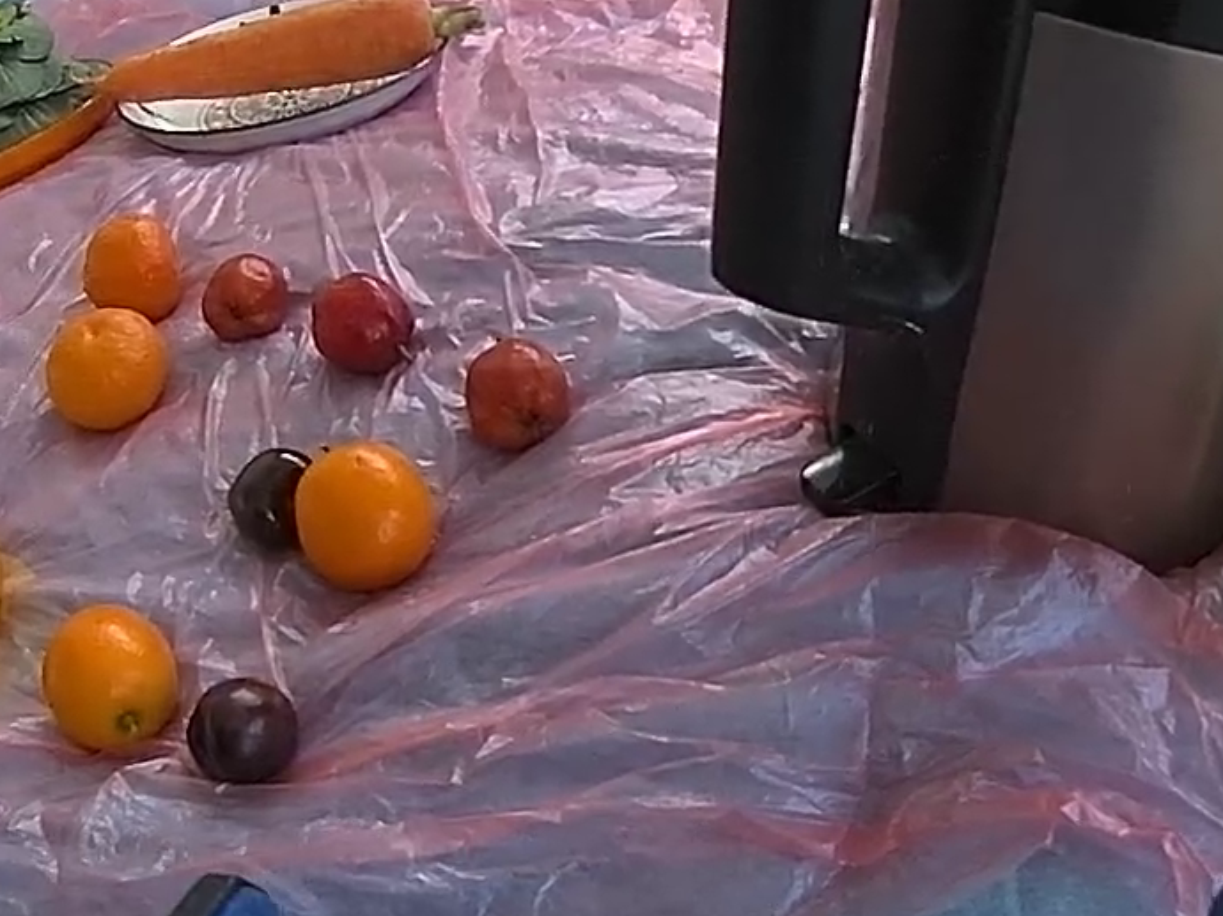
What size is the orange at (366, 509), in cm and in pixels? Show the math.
Real size ≈ 4.1 cm
Endpoints: (366, 442), (366, 590)
Apparent size = 590 - 442 = 148 px
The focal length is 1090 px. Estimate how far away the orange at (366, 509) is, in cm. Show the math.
Distance = focal length × real size / apparent size = 1090 × 4.1 / 148 = 30.2 cm
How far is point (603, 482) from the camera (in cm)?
30.9
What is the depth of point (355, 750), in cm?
24.6
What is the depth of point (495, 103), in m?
0.473
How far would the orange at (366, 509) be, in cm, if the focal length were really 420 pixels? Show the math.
Distance = focal length × real size / apparent size = 420 × 4.1 / 148 = 11.6 cm
